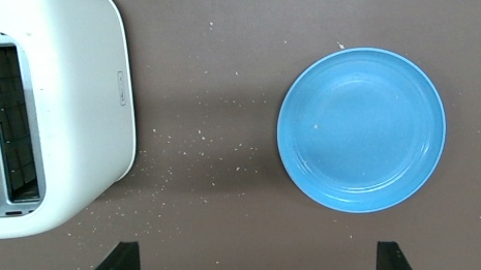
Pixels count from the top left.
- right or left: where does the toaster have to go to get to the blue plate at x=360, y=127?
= right
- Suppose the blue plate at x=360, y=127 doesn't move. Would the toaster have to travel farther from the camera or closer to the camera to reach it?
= farther
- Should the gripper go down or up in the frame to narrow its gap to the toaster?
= up
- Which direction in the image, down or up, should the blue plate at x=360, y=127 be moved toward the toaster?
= up
